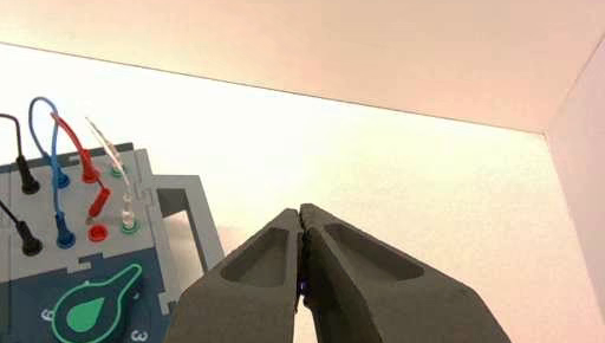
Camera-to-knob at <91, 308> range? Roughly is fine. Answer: 304 millimetres.
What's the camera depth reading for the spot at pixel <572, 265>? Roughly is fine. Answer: 505 millimetres.
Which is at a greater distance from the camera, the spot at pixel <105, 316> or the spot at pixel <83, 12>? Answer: The spot at pixel <83, 12>.
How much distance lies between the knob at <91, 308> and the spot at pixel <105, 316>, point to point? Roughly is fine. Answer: 10 millimetres.
